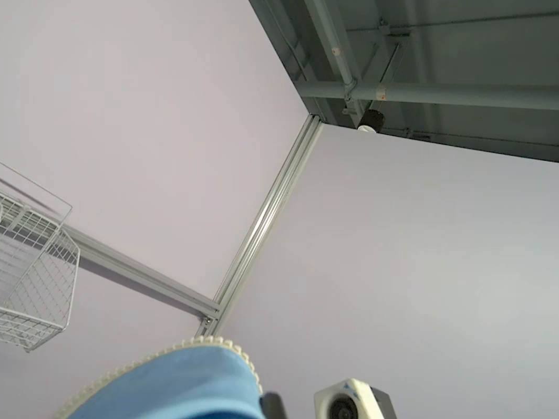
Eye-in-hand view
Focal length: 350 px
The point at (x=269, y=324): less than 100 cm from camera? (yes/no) Yes.
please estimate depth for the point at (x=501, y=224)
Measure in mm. Approximately 724 mm.
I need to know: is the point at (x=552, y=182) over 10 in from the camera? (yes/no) Yes.
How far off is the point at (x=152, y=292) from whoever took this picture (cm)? Approximately 70.7 cm.
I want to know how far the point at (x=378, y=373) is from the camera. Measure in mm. Approximately 682 mm.
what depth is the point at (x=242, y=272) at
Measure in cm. Approximately 86.5 cm.
